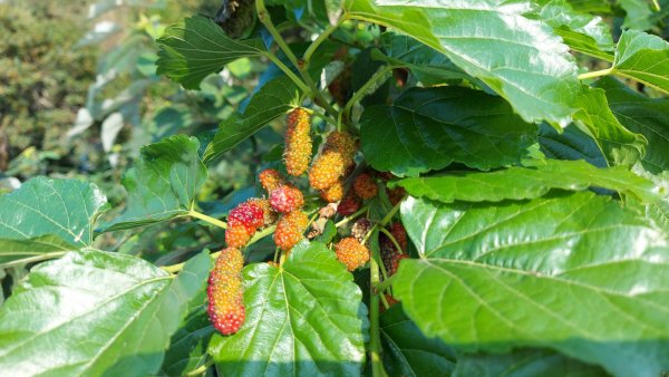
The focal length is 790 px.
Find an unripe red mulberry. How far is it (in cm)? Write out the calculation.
Location: (226, 292)
Edge pixels: (225, 334), (229, 248)
Apparent span = √((229 - 225)² + (334 - 248)²) = 86 px
Actual span ≈ 3.0 cm
Distance = focal length × actual span / apparent span = 790 × 3.0 / 86 = 27.6 cm
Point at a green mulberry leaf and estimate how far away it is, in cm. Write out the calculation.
Location: (162, 183)
Edge pixels: (112, 230), (196, 139)
Apparent span = √((196 - 112)² + (230 - 139)²) = 124 px
Actual span ≈ 5.3 cm
Distance = focal length × actual span / apparent span = 790 × 5.3 / 124 = 33.8 cm
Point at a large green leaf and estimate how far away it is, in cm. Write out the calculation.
Location: (530, 182)
Edge pixels: (403, 186), (659, 189)
Apparent span = √((659 - 403)² + (189 - 186)²) = 256 px
Actual span ≈ 9.0 cm
Distance = focal length × actual span / apparent span = 790 × 9.0 / 256 = 27.8 cm
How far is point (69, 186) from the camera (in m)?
0.348
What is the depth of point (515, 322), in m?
0.233
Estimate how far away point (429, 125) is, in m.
0.327
